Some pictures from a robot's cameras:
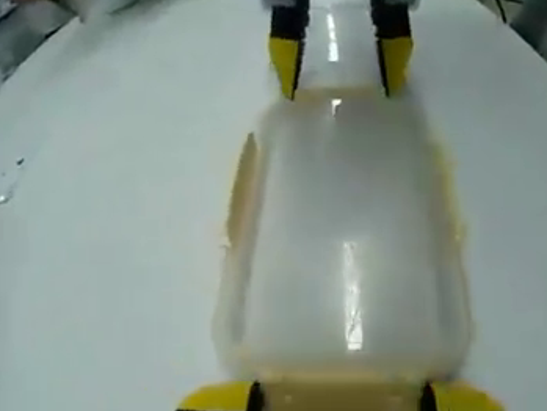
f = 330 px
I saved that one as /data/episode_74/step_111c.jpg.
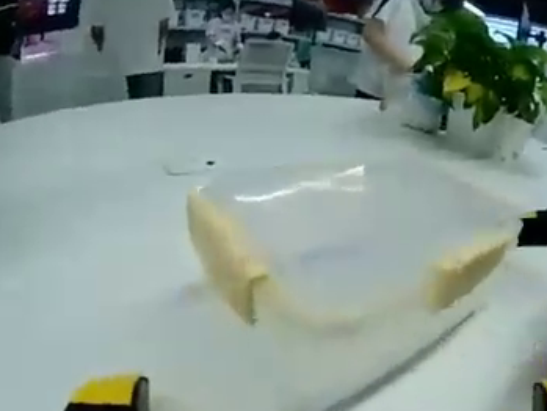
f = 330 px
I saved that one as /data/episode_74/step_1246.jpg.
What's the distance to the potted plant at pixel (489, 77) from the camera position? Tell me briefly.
It's 0.526 meters away.
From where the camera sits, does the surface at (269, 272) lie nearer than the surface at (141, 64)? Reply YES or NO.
YES
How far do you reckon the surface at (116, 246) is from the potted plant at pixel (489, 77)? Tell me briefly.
Estimated: 0.683 meters.
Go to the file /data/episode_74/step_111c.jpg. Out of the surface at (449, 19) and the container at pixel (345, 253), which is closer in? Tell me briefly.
The container at pixel (345, 253) is nearer.
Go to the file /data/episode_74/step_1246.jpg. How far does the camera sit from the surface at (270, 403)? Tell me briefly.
About 0.130 meters from the camera.
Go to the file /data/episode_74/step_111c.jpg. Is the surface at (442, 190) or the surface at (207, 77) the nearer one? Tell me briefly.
The surface at (442, 190), it seems.
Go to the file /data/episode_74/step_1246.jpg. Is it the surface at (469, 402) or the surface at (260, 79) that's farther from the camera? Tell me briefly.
Looks like the surface at (260, 79).
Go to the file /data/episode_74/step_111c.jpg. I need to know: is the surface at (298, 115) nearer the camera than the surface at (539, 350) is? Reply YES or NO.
NO
